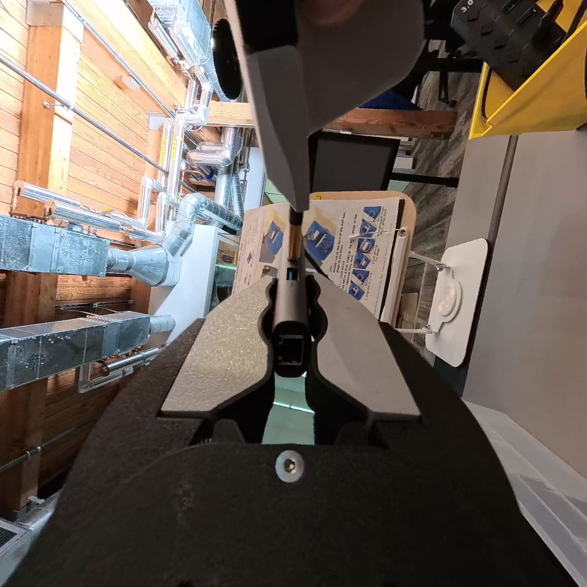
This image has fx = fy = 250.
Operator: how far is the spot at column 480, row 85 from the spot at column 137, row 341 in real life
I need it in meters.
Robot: Approximately 2.862 m.
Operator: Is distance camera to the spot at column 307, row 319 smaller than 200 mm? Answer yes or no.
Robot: yes
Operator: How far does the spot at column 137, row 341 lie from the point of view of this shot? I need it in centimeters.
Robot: That's 242.9 cm.
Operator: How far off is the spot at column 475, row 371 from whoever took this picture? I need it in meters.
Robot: About 0.378 m.
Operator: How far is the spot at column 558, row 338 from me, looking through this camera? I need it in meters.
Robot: 0.254 m or so.
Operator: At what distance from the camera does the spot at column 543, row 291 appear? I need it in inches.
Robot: Roughly 11.1 in.
